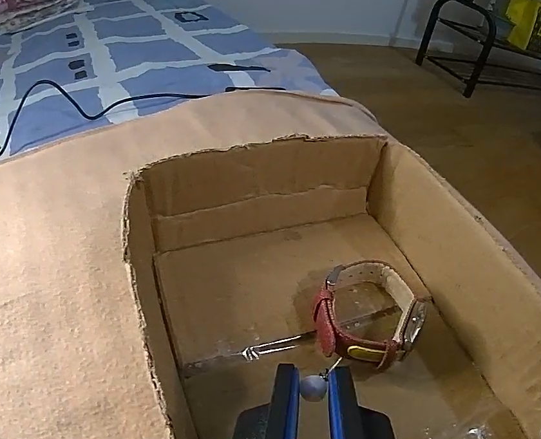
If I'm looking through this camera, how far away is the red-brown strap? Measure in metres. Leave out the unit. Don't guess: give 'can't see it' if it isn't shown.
0.210

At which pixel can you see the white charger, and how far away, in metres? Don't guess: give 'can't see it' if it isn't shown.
can't see it

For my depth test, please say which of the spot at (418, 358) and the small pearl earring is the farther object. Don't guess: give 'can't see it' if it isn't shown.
spot at (418, 358)

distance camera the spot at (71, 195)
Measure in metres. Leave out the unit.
0.267

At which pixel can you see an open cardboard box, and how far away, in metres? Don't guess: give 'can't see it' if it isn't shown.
(375, 180), 0.265 metres

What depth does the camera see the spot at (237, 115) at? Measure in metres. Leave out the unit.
0.359

